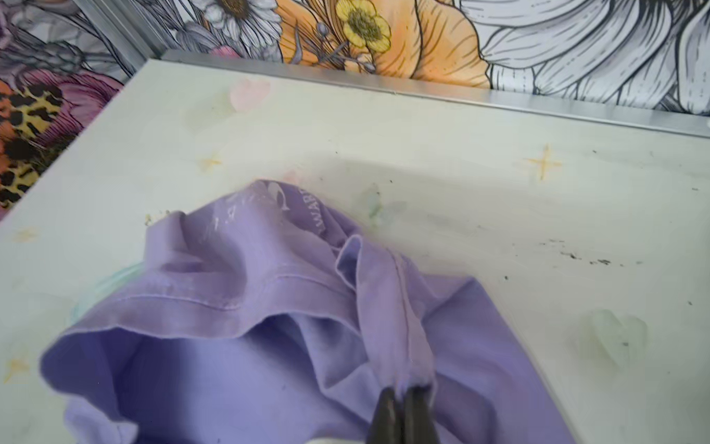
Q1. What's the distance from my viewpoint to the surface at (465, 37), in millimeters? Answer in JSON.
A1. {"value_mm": 319}

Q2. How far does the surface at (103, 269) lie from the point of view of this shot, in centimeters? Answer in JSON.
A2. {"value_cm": 35.8}

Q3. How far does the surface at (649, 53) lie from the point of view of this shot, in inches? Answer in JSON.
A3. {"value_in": 10.0}

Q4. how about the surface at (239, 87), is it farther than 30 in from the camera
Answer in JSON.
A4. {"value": false}

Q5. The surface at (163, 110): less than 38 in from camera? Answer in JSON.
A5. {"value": true}

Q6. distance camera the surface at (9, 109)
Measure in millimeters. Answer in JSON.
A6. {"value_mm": 457}

